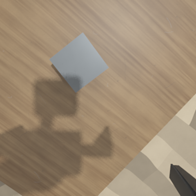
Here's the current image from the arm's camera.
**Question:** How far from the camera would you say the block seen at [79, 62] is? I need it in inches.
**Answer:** 7.8 inches

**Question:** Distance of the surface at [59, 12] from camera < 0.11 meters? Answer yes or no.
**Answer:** no

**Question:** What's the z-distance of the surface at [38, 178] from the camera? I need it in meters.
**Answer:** 0.274 meters

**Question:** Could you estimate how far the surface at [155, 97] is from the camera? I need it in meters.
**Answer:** 0.254 meters

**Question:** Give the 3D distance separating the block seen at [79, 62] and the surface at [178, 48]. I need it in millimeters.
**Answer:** 130 millimeters

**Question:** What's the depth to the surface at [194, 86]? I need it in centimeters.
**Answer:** 25.3 centimeters

